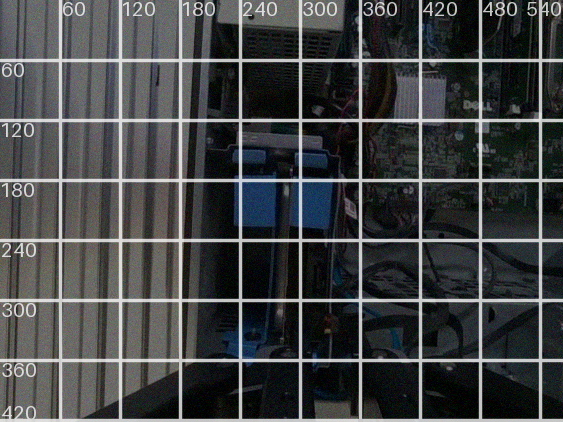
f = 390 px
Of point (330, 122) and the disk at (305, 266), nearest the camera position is the disk at (305, 266).
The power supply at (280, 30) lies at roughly 19 cm from the camera.
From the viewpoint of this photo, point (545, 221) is 35 cm away.
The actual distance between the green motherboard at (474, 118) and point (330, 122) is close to 13 cm.
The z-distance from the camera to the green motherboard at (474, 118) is 34 cm.
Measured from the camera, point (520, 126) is 34 cm away.
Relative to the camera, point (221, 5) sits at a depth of 19 cm.
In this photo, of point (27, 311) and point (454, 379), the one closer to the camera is point (454, 379).
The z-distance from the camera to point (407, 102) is 33 cm.
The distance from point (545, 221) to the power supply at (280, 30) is 31 cm.
